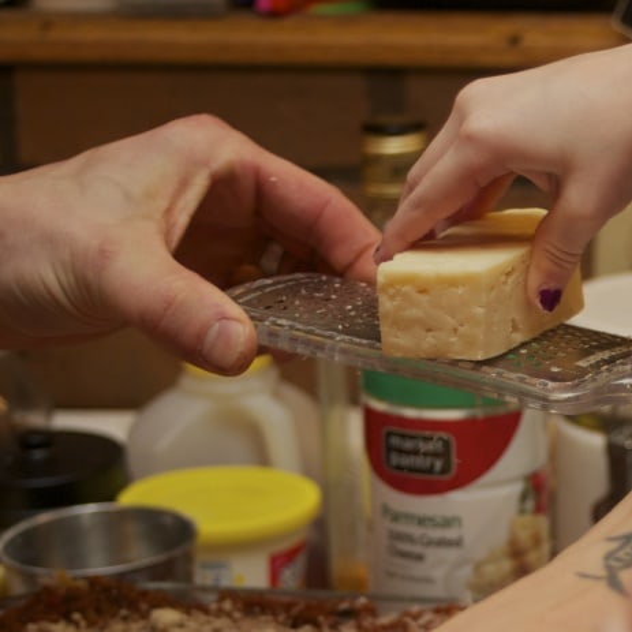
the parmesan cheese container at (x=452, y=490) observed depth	990 mm
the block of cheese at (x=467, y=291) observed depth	797 mm
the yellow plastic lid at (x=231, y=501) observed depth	1069 mm
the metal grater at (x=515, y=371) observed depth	796 mm
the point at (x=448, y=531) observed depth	994 mm
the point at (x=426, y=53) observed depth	1206 mm
